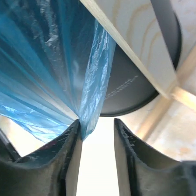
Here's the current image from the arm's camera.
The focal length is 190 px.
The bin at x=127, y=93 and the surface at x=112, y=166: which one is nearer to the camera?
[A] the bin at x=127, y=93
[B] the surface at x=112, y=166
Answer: [A] the bin at x=127, y=93
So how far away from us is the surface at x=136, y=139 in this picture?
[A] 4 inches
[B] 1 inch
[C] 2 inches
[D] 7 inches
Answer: [A] 4 inches
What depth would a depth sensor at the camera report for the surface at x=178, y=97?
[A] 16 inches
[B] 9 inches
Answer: [B] 9 inches
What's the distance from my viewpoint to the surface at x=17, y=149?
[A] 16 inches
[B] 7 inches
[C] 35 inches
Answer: [A] 16 inches
